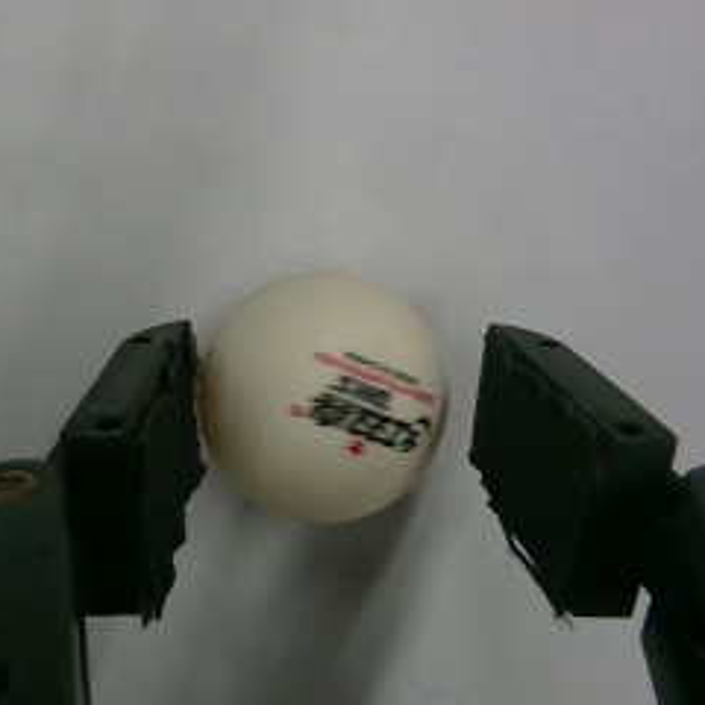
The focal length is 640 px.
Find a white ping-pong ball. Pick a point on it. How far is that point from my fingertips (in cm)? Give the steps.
Where the fingertips would meet: pixel (333, 395), depth: about 11.4 cm
White ping-pong ball: pixel (324, 386), depth: about 8.8 cm
Ahead = object depth - fingertip depth = 8.8 - 11.4 = -2.6 cm
Right of the fingertips: about -0.3 cm
Down from the fingertips: about -0.3 cm
Total distance = sqrt(ahead^2 + right^2 + down^2) = sqrt((-2.6)^2 + (-0.3)^2 + (-0.3)^2) = 2.6 cm
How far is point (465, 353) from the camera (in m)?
0.13
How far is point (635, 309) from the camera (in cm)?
13.0
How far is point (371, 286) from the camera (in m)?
0.10
